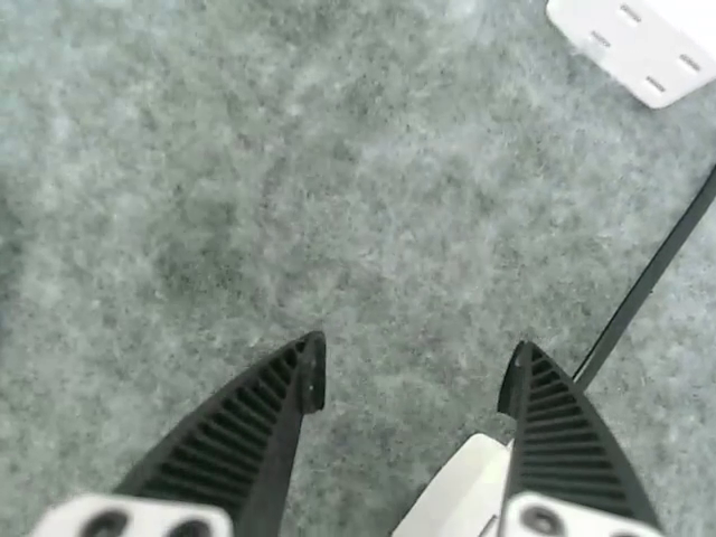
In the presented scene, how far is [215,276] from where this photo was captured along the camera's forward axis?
0.427 ft

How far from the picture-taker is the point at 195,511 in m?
0.07

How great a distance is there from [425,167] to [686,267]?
9.1 centimetres

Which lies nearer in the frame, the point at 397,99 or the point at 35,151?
the point at 35,151

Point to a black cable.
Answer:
(649, 286)

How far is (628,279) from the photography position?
0.513ft

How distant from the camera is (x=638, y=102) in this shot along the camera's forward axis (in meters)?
0.16

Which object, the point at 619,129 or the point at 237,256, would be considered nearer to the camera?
the point at 237,256

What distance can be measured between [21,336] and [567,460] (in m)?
0.12

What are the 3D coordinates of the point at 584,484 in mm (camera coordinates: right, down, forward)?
(32, 32, 76)

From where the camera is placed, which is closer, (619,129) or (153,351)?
(153,351)

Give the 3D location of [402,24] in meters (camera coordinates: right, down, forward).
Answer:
(0.009, -0.071, 0.146)

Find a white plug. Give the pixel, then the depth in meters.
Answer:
(631, 46), 0.143 meters

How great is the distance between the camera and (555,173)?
0.503 feet

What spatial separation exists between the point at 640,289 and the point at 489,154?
0.208ft

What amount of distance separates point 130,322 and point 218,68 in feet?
0.23

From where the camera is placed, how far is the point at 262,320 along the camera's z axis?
13.2 cm

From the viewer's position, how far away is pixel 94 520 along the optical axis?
7.0cm

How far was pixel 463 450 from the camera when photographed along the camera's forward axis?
13.9cm
